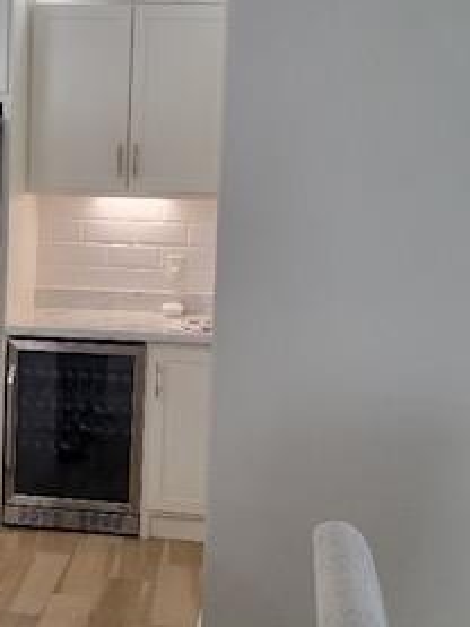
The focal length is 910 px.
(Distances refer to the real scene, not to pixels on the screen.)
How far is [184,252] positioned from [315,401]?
5.43ft

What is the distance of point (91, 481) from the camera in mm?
3861

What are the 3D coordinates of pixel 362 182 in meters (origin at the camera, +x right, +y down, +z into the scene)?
(0.38, -0.39, 2.76)

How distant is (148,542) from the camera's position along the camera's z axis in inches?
151

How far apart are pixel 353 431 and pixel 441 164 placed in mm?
839

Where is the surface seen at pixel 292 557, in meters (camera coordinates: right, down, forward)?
(0.17, 0.76, 2.91)

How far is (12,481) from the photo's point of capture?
3843 millimetres

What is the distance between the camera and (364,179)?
9.04 feet

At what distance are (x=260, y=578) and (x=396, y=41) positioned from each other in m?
1.68

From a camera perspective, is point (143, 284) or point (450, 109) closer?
point (450, 109)

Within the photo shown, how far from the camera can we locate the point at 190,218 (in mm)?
4296

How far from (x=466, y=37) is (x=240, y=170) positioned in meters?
0.75

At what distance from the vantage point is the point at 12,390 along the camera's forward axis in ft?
12.4

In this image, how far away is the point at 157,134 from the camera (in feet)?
12.8

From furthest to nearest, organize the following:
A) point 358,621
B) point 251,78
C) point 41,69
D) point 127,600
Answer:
point 41,69 → point 127,600 → point 251,78 → point 358,621

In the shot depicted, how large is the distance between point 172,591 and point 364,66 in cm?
196

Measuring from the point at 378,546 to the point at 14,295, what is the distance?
188 cm

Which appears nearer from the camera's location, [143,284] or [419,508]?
[419,508]

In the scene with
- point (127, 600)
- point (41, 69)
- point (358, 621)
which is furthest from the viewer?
point (41, 69)

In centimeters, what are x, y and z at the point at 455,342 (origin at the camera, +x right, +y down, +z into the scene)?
(65, 8, 281)

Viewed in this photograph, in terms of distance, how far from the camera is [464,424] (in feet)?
9.31

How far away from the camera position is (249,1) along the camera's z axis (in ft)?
8.85

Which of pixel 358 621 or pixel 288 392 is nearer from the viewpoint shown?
pixel 358 621
